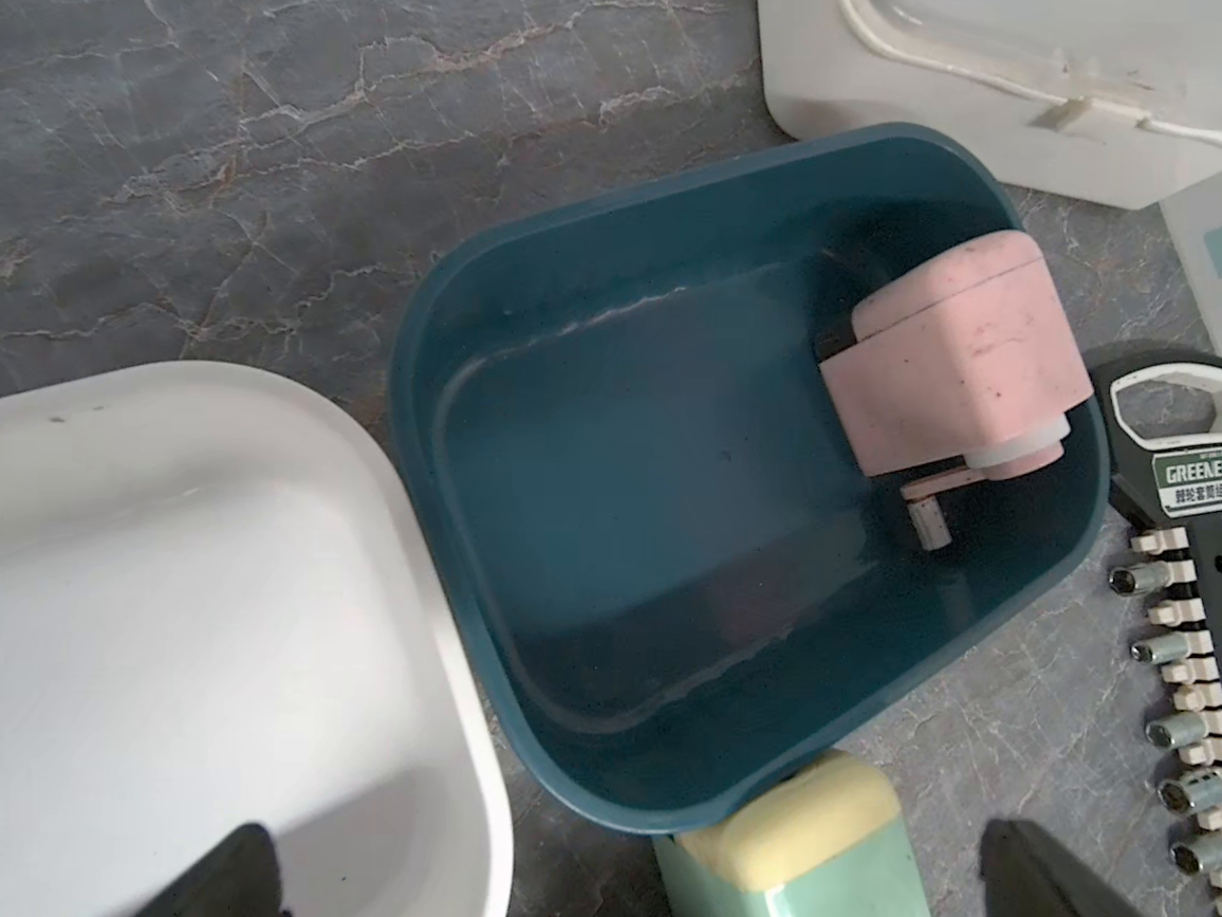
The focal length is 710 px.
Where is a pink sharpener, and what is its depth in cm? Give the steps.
Location: (955, 374)
Edges: (902, 277), (1018, 475)
Size in pixels = √((1018 - 902)² + (475 - 277)²) = 229 px
Physical size ≈ 7.7 cm
Distance from the camera = focal length × physical size / size in pixels = 710 × 7.7 / 229 = 23.9 cm
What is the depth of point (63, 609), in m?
0.200
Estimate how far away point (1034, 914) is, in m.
0.080
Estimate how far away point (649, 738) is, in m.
0.239
